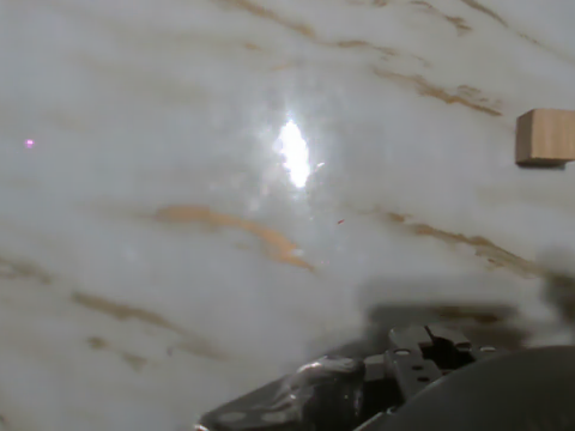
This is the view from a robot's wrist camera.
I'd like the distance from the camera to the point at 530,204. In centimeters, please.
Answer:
34.7
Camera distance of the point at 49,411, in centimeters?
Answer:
36.2
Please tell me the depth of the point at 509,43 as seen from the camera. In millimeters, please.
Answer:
351
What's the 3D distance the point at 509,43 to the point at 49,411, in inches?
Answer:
15.1
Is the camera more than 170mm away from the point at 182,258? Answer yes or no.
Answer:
yes
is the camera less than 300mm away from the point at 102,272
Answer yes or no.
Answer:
no
